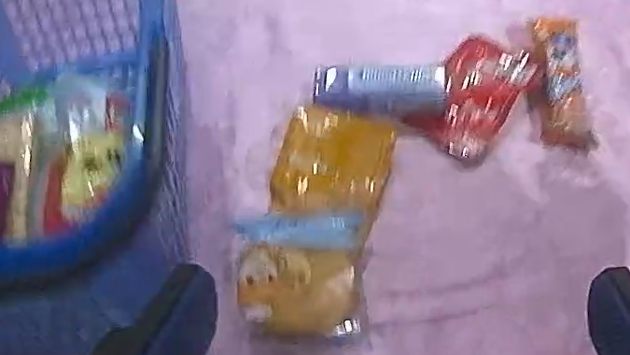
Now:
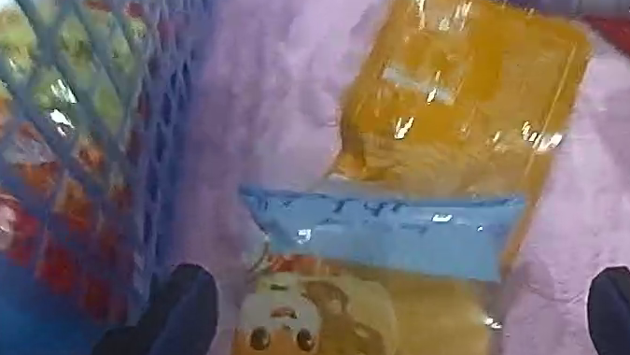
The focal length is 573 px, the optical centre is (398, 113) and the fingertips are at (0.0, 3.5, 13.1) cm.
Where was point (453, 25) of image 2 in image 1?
[323, 129]
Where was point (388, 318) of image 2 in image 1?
[306, 269]
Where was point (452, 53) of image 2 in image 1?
[323, 145]
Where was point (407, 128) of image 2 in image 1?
[304, 186]
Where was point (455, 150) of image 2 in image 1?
[330, 194]
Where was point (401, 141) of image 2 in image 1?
[302, 192]
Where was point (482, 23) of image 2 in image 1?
[337, 127]
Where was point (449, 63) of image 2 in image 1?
[322, 150]
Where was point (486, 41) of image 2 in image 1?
[340, 136]
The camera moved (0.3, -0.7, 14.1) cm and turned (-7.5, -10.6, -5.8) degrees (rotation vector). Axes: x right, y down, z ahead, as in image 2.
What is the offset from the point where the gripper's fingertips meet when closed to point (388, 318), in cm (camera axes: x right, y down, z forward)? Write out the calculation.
In image 1: (306, 269)
Lens distortion: small
Without the rotation = (306, 269) rotated by (7.5, 10.6, 5.8) degrees = (403, 185)
Shift in y = 185 - 318 = -133 px
Pixels from centre = 185 - 113 = 72 px
Depth = (focal length * move down - pixels from centre * move ahead) / shift = (573 * (-0.7) - 72 * 14.1) / (-133) = (-401.1 - 1015.2) / (-133) = -1416.3 / (-133) = 10.6 cm
Right of the camera ≈ -0.2 cm
Down from the camera ≈ 4.0 cm
From the fingertips = (right, down, depth) - fingertips = (-0.2, 4.0, 10.6) - (0.0, 3.5, 13.1) = (-0.2, 0.5, -2.5) cm
Between the fingers? yes
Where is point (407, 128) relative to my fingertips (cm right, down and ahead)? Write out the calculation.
In image 1: (304, 186)
Lens distortion: small
Without the rotation = (304, 186) rotated by (7.5, 10.6, 5.8) degrees = (408, 106)
Shift in y = 106 - 128 = -22 px
Pixels from centre = 106 - 113 = -7 px
Depth = (focal length * move down - pixels from centre * move ahead) / shift = (573 * (-0.7) - (-7) * 14.1) / (-22) = (-401.1 - (-98.7)) / (-22) = -302.4 / (-22) = 13.7 cm
Right of the camera = (x - centre x) * depth / focal length = (407 - 398) * 13.7 / 573 = 0.2 cm
Down from the camera = (y - centre y) * depth / focal length = (128 - 113) * 13.7 / 573 = 0.4 cm
From the fingertips = (right, down, depth) - fingertips = (0.2, 0.4, 13.7) - (0.0, 3.5, 13.1) = (0.2, -3.1, 0.6) cm
Between the fingers? no
